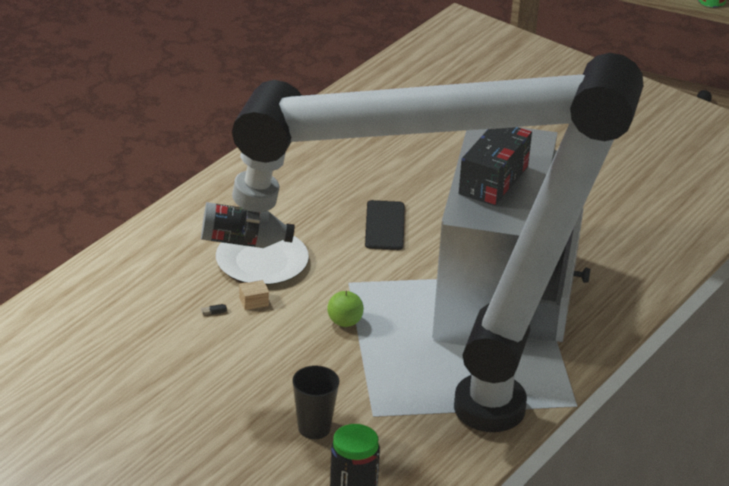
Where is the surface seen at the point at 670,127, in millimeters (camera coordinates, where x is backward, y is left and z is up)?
(-3760, -609, 229)

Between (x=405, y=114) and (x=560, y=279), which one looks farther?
(x=560, y=279)

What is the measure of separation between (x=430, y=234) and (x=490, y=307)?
538 millimetres

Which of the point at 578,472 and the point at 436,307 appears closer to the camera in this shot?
the point at 578,472

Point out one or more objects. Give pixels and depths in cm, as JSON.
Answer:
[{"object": "cup", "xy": [315, 399], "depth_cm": 292.0}, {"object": "plug", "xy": [214, 309], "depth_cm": 321.8}]

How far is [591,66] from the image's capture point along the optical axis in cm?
266.7

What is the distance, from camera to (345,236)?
3.421 m

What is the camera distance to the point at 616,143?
3.705 metres

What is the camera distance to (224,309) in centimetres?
322.2

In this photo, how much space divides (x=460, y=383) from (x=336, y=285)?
36.0cm

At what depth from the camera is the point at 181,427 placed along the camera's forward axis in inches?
117.85

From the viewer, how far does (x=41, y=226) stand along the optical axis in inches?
183.58

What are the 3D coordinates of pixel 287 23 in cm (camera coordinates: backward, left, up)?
(-551.6, 22.5, 64.3)

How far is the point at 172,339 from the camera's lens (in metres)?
3.168

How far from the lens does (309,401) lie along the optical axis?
9.594 ft

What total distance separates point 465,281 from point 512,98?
0.506 metres

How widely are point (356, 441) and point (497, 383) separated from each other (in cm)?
29.3

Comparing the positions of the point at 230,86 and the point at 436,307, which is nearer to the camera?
the point at 436,307
